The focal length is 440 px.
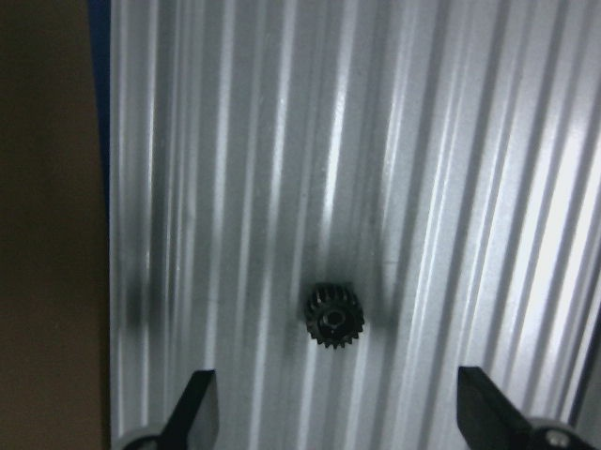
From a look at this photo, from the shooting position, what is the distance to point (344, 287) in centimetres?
16.6

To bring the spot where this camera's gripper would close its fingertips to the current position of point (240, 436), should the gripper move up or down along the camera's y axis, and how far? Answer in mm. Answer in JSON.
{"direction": "down", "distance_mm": 30}

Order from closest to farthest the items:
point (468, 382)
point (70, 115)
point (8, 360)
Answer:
point (468, 382), point (70, 115), point (8, 360)

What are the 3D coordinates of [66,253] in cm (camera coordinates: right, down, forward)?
(-8.8, 1.1, 16.3)

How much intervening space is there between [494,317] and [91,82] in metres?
0.17

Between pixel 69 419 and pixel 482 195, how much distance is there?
0.19 m

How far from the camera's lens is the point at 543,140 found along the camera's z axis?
15.5 cm

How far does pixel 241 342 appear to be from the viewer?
172mm

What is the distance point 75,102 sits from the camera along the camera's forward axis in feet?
0.50

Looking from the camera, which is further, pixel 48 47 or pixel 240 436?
pixel 240 436

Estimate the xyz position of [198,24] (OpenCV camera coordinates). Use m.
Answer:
(-0.035, -0.067, 0.146)

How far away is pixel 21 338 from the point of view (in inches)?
6.74

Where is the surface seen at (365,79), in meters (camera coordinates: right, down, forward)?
(0.022, -0.050, 0.150)

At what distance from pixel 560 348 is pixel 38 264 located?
20.5 centimetres

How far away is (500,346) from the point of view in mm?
173

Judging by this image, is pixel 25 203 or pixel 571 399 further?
pixel 571 399

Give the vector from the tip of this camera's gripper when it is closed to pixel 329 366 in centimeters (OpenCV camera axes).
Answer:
(-0.1, -0.1, 1.4)

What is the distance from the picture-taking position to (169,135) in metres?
0.15

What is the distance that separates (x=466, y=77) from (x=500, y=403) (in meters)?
0.10

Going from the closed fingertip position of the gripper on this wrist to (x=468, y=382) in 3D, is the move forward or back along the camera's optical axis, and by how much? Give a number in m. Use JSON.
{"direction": "back", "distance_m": 0.028}

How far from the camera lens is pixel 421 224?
0.531 ft

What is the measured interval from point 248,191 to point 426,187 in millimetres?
65

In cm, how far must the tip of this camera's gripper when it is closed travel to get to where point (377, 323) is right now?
2.8

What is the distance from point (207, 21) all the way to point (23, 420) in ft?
0.57

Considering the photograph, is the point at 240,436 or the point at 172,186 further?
the point at 240,436

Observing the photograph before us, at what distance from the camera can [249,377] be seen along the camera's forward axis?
175 millimetres

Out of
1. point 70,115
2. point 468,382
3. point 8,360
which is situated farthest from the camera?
point 8,360
